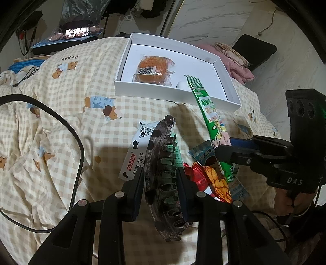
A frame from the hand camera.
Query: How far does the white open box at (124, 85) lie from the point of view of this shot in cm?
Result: 18.2 cm
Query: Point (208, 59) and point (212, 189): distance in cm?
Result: 36.5 cm
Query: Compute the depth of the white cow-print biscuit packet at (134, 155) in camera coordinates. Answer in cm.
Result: 16.0 cm
